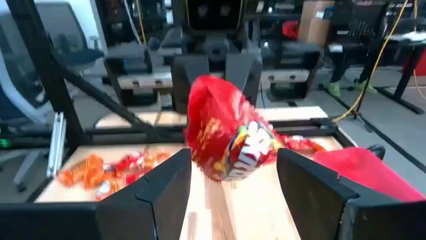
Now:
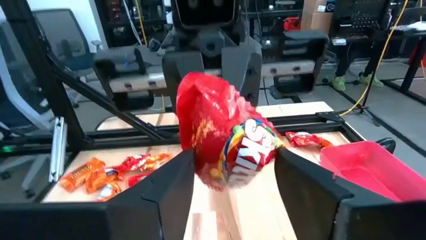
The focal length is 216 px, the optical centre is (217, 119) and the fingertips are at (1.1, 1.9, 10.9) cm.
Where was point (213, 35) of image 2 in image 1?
[219, 41]
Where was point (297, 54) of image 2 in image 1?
[294, 63]
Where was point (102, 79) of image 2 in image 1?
[112, 76]
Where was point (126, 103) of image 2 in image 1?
[130, 100]
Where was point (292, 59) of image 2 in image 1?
[289, 67]
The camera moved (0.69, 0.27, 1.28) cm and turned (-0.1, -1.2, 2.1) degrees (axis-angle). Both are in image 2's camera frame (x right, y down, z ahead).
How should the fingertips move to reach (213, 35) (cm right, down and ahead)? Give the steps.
Match in image 1: (219, 41)
Lens distortion: small
With the camera's turn undone = (219, 41) rotated by (0.1, 1.2, -2.1) degrees = (221, 40)
Disparity in x = 221 - 213 = 8 px, too small to triangulate
Depth: about 17.1 cm
Right of the camera = (x - centre x) * depth / focal length = (213 - 217) * 17.1 / 216 = -0.3 cm
Down from the camera = (y - centre y) * depth / focal length = (35 - 119) * 17.1 / 216 = -6.7 cm
Offset = (right, down, depth) - fingertips = (-0.3, -6.7, 17.1) - (1.1, 1.9, 10.9) = (-1.4, -8.6, 6.2) cm
Between the fingers? no
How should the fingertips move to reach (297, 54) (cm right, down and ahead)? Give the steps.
Match in image 1: (294, 63)
Lens distortion: small
With the camera's turn undone = (294, 63) rotated by (0.1, 1.2, -2.1) degrees = (297, 59)
Disparity in y = 59 - 54 = 5 px, too small to triangulate
Depth: about 18.4 cm
Right of the camera = (x - centre x) * depth / focal length = (297 - 217) * 18.4 / 216 = 6.8 cm
Down from the camera = (y - centre y) * depth / focal length = (54 - 119) * 18.4 / 216 = -5.5 cm
Offset = (right, down, depth) - fingertips = (6.8, -5.5, 18.4) - (1.1, 1.9, 10.9) = (5.7, -7.4, 7.5) cm
Between the fingers? no
